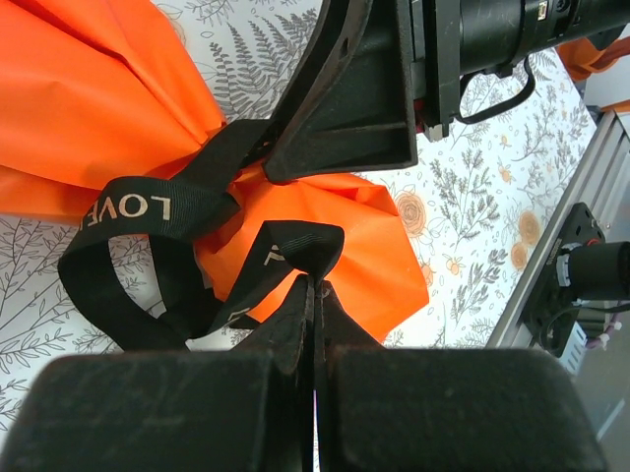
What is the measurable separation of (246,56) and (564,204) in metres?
0.421

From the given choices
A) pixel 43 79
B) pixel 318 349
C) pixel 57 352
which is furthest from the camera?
pixel 57 352

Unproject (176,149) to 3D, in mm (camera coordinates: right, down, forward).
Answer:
(-66, -43, 188)

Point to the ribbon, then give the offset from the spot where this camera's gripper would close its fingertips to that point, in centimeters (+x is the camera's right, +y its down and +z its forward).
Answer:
(138, 208), offset (-6.9, -3.0, 0.1)

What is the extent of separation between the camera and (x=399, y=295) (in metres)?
0.252

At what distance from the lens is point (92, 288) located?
0.628 feet

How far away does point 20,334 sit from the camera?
0.194 meters

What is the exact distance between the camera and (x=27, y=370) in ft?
0.635

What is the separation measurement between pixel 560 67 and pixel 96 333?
62.2cm

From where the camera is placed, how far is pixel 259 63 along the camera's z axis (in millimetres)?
285

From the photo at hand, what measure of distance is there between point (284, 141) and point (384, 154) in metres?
0.052

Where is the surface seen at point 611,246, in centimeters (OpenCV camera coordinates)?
(31.4, 1.0, 39.9)

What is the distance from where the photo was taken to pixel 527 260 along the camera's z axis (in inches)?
16.53

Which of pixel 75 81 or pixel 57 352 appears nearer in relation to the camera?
pixel 75 81

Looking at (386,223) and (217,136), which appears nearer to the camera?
(217,136)

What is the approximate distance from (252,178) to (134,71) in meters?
0.075

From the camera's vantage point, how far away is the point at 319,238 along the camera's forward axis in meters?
0.135

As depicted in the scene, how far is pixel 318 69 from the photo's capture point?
21.0 cm
